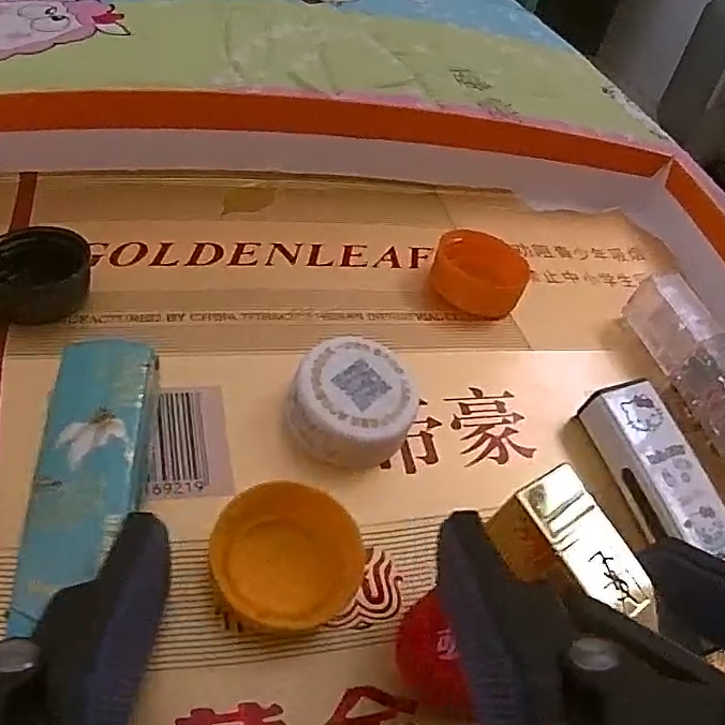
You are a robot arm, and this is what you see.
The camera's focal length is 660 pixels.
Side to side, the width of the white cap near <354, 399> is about 3cm.
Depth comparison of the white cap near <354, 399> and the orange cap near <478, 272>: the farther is the orange cap.
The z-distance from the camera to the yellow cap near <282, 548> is 13cm.
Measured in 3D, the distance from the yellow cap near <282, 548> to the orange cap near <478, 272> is 12cm.
